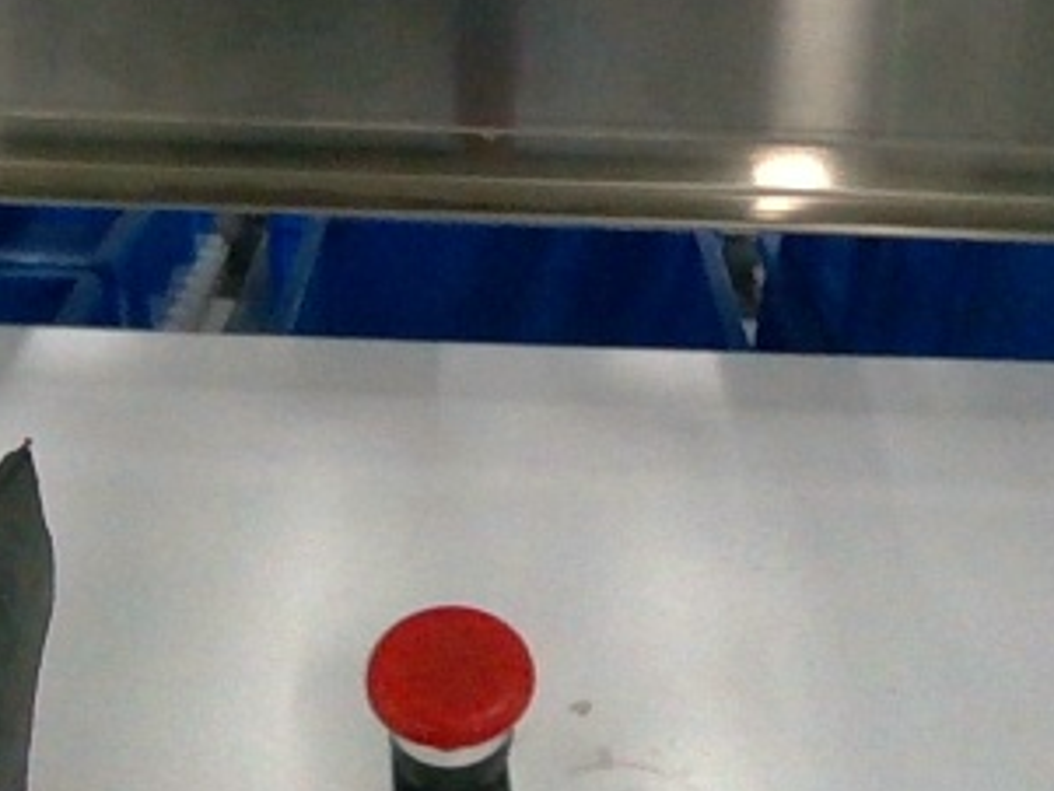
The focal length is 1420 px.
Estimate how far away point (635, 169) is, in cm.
45.4
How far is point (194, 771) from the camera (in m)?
0.369
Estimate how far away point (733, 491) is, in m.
0.472
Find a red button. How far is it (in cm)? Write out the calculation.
Pixel: (453, 670)
Opposite edges: (369, 677), (534, 677)
Size in the image = 534 − 369 = 165 px
Physical size ≈ 3.6 cm
Distance = focal length × physical size / size in the image = 1420 × 3.6 / 165 = 31.0 cm
